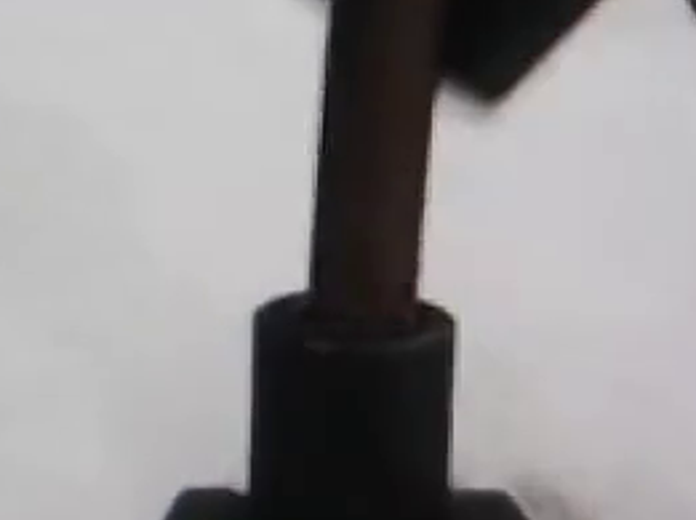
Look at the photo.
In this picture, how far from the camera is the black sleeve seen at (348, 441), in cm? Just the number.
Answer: 10.8
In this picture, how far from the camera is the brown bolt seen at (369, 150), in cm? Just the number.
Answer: 10.9
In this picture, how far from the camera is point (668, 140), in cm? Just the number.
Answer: 66.0
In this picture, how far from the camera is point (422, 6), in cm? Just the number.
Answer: 10.5
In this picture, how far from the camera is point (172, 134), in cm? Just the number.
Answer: 55.2
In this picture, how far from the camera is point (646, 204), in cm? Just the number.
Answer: 59.2
